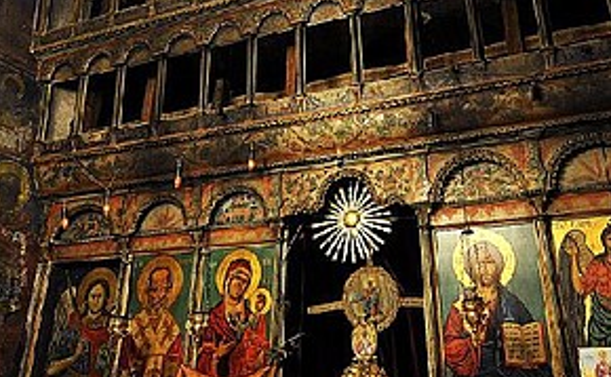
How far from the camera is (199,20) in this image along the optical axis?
28.0ft

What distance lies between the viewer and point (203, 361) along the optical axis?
282 inches

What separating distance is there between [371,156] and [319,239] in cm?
135

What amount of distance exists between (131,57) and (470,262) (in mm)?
6144

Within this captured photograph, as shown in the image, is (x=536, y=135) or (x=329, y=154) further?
(x=329, y=154)

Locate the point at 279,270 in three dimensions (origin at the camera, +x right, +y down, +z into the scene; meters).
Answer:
(-0.29, 0.95, 7.14)

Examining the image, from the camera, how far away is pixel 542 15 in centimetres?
613

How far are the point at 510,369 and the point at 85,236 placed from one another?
620cm

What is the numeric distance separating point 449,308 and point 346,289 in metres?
1.26

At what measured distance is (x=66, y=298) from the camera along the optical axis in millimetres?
8902

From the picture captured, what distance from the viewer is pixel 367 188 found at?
683 cm

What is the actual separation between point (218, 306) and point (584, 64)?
5.18 metres

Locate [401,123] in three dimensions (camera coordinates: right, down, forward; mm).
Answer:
(1173, -804, 6703)

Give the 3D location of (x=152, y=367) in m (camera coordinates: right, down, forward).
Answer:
(-1.86, 2.17, 7.64)

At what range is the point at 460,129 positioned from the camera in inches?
252

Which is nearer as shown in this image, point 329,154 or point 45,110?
point 329,154

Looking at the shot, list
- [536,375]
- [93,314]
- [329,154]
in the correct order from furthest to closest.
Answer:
[93,314] > [329,154] > [536,375]

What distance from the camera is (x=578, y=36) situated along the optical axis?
6.10 m

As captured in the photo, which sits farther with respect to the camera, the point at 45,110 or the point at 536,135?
the point at 45,110

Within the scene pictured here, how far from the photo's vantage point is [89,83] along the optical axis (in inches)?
374

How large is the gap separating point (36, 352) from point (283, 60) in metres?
5.46

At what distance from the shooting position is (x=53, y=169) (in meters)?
9.23

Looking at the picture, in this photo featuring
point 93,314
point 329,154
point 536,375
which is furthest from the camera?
point 93,314
